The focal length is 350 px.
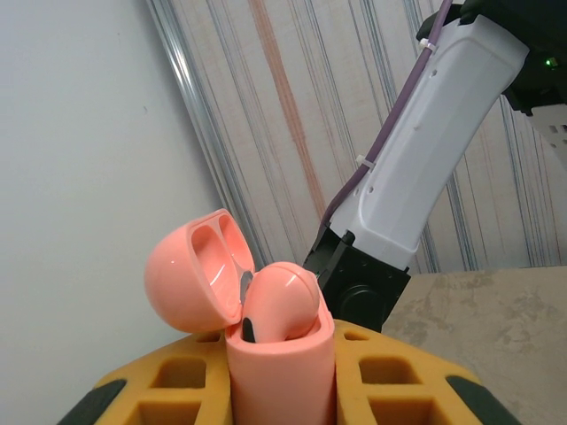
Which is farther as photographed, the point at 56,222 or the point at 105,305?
the point at 105,305

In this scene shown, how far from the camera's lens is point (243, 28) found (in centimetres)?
79.1

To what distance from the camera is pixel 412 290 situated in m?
0.67

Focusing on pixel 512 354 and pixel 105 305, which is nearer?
pixel 512 354

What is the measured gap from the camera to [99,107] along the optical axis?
0.75 meters

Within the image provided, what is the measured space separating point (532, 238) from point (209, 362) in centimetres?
77.6

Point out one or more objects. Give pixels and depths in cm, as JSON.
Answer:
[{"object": "coral-pink pebble-shaped charging case", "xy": [283, 376], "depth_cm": 5.8}, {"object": "hinged lid", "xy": [190, 283], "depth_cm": 5.8}]

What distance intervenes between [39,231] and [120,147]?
0.830 feet

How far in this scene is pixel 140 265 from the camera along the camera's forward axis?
0.78 m

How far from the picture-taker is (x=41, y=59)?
0.66m

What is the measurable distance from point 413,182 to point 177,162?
76.5 centimetres

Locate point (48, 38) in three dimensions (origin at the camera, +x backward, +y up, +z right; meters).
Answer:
(-0.679, 0.342, -0.461)

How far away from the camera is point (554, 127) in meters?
0.29

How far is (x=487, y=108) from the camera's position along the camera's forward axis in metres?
0.25

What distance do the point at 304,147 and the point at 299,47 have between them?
21.9 cm

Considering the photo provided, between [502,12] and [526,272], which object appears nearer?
[502,12]

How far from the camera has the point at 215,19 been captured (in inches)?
32.08

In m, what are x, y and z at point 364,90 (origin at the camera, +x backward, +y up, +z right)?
(-0.717, 0.249, 0.176)
